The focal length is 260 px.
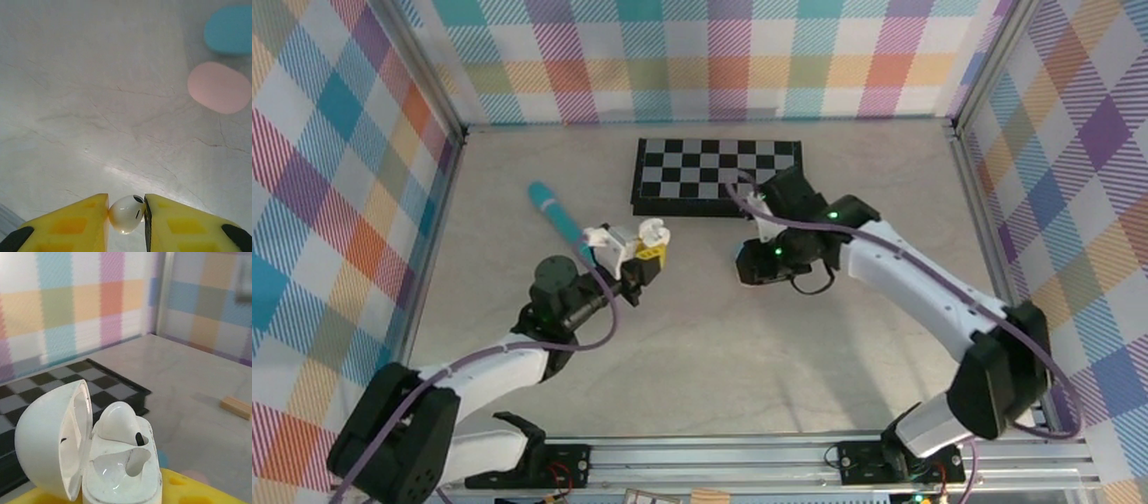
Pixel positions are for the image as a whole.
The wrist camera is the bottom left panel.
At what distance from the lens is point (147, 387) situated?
0.55 meters

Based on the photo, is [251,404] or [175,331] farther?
[175,331]

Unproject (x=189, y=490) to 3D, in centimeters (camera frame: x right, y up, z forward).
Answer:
(1.8, -3.1, 7.0)

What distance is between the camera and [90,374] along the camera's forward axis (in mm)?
492

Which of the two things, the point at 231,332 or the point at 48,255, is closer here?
the point at 48,255

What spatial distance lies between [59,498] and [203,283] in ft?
2.64

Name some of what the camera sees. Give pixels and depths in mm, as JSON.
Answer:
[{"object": "white charging case", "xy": [115, 486], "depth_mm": 60}]

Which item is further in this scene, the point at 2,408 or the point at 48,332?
the point at 48,332

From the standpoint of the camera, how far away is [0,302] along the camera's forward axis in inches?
19.77

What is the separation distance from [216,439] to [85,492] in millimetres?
389

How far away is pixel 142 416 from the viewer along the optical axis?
0.45 meters

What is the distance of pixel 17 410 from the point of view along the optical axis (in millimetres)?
377

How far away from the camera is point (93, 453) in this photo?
7.2 cm

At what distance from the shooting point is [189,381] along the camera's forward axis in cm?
58.1

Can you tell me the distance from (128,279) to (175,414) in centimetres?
45.4

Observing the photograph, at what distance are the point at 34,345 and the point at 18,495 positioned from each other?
370 millimetres

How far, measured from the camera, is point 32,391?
0.43 metres

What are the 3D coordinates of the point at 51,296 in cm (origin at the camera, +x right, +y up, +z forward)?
(-16.6, 18.2, 58.0)
